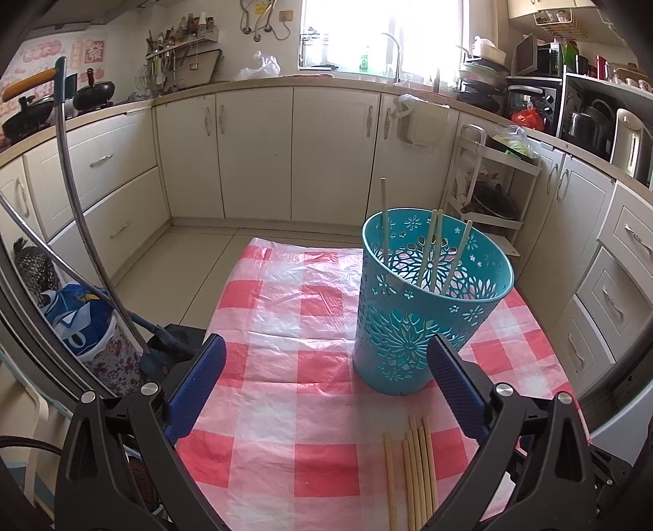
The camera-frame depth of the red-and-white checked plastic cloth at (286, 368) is 0.258 m.
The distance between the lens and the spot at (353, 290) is 0.369 m.
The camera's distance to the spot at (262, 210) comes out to 1.257 m.
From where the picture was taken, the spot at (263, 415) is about 0.210 m away.
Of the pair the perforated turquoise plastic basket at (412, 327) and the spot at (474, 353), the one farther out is the spot at (474, 353).
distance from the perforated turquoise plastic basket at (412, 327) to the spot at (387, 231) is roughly 0.096 m
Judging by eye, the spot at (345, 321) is 0.321 m from the camera.
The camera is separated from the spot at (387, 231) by 0.224 m.
